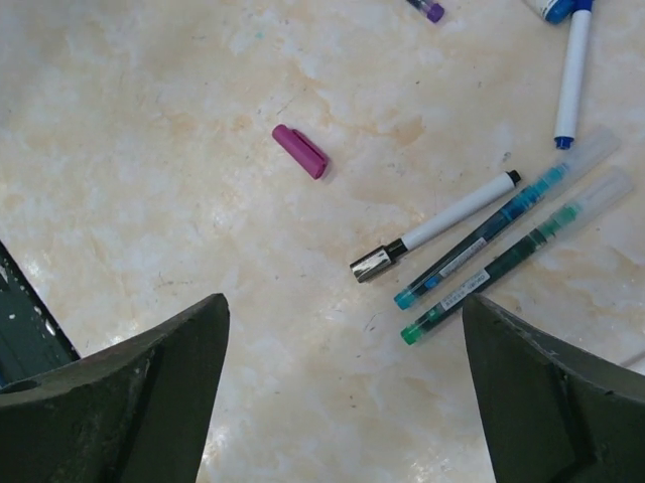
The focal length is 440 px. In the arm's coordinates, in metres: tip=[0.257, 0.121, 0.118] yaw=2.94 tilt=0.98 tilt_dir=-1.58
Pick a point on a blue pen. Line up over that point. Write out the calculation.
Blue pen: at (578, 160)
Spot straight below the gripper: (397, 294)
Offset right in the image: about 0.096 m
Offset up in the image: about 0.071 m
Image right, in the arm's axes = (cos(yaw), sin(yaw)) = (cos(2.94), sin(2.94)) = (-0.980, 0.200)
Image up, in the arm's axes = (-sin(yaw), cos(yaw)) = (-0.200, -0.980)
Move = offset right * image right + offset up * image up = 0.096 * (-0.980, 0.200) + 0.071 * (-0.200, -0.980) = (-0.108, -0.050) m
New position = tip + move = (0.257, 0.121) + (-0.108, -0.050) = (0.149, 0.071) m
Distance to move = sqrt((-0.108)^2 + (-0.050)^2) = 0.119 m
Lined up already (within 0.02 m)? 0.119 >= 0.02, so no
